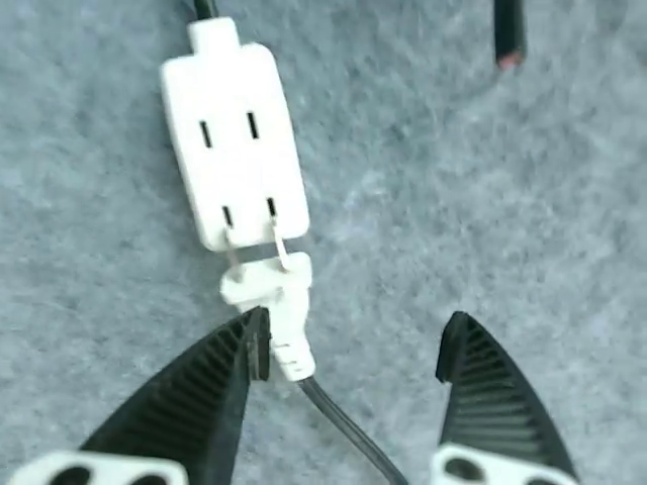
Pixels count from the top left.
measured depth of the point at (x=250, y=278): 125 millimetres.
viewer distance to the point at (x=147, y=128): 144 millimetres.
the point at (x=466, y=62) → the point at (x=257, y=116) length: 68 millimetres.
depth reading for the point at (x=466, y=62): 138 millimetres.
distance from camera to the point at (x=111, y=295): 160 millimetres.
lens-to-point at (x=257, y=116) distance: 114 millimetres.
